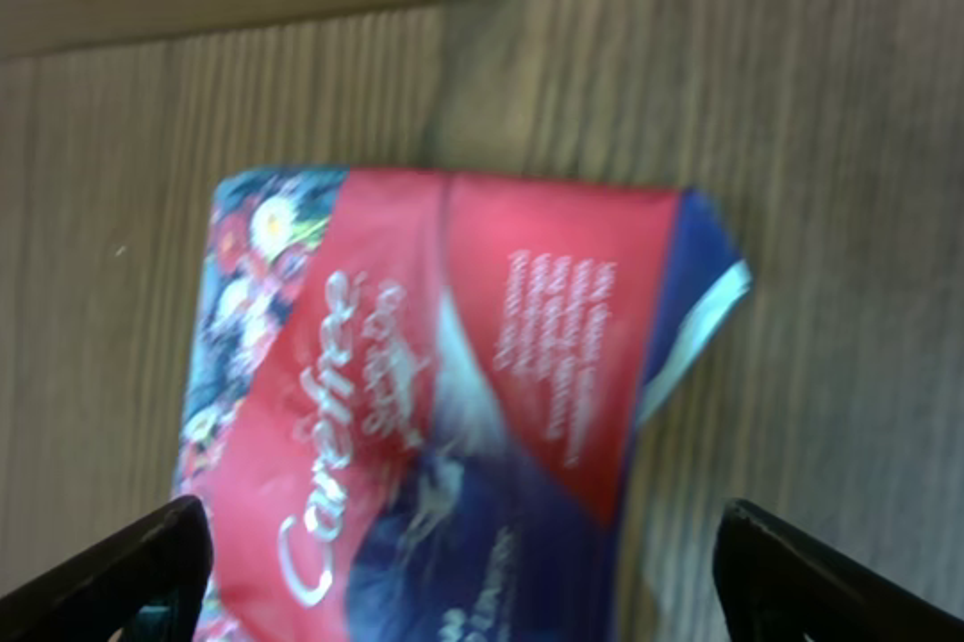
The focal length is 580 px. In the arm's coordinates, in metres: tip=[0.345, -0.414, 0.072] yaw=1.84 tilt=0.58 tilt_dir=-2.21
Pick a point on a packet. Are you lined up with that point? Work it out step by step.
Packet: pixel (457, 320)
Where the gripper would land: (500, 495)
Offset right in the image ≈ -0.009 m
Offset up in the image ≈ 0.036 m
Image right, in the arm's axes = (cos(yaw), sin(yaw)) = (cos(1.84), sin(1.84)) = (-0.266, 0.964)
Image up, in the arm's axes = (-sin(yaw), cos(yaw)) = (-0.964, -0.266)
Move = offset right × image right + offset up × image up = -0.009 × (-0.266, 0.964) + 0.036 × (-0.964, -0.266) = (-0.032, -0.018) m
Target = tip + move = (0.345, -0.414) + (-0.032, -0.018) = (0.313, -0.432) m
Distance to move = √((-0.032)² + (-0.018)²) = 0.037 m
Lined up (within 0.02 m)? 0.037 ≥ 0.02, so no
